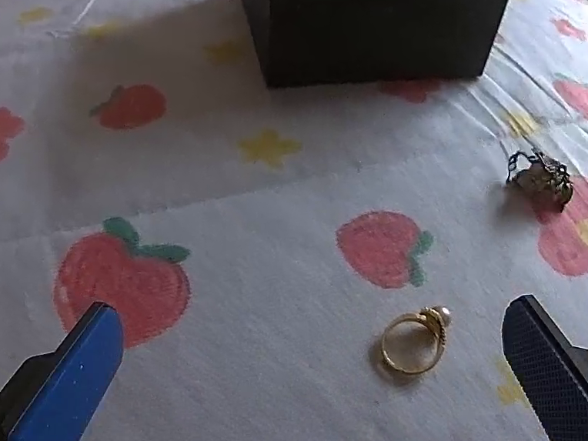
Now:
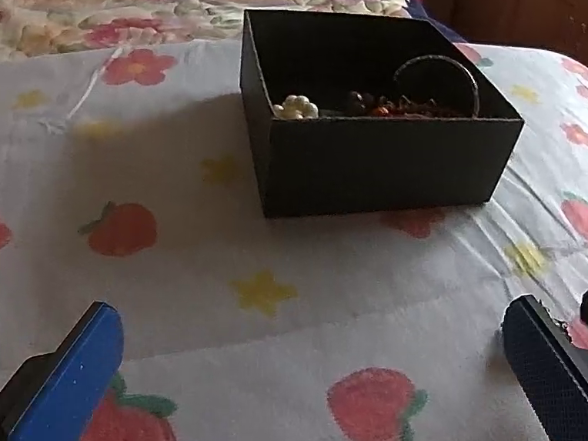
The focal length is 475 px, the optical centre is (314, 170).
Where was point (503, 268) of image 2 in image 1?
[499, 131]
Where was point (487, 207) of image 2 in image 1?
[480, 80]
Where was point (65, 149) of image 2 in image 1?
[72, 49]
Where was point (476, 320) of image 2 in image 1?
[475, 172]
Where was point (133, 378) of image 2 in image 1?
[146, 230]
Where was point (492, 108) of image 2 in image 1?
out of view
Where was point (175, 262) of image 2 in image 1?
[183, 128]
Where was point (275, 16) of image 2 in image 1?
out of view
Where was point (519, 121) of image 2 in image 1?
out of view
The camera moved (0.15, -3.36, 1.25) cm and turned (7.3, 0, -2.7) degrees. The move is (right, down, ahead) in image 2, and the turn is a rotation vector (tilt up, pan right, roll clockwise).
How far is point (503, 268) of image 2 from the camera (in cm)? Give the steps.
Match in image 1: (499, 131)
Lens distortion: too large to triangulate
Depth ~ 21.1 cm
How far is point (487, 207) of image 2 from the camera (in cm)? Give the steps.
Match in image 1: (480, 80)
Lens distortion: too large to triangulate
Depth ~ 24.5 cm
